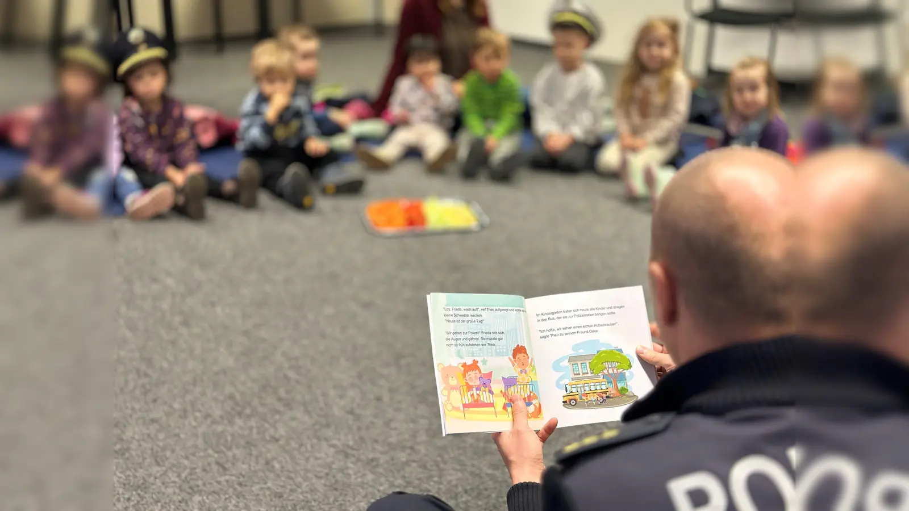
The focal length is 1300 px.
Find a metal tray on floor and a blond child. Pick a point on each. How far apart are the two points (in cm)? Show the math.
Metal tray on floor: pixel (425, 229), depth ≈ 421.3 cm
Blond child: pixel (647, 107), depth ≈ 491.2 cm
Offset across the image ≈ 95.5 cm
Depth offset = 491.2 - 421.3 = 69.9 cm
Total distance = sqrt(offset across the image^2 + depth offset^2) = sqrt(95.5^2 + 69.9^2) = 118.3 cm
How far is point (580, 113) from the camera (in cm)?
512.2
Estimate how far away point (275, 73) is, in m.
4.48
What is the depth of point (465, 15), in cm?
556.2
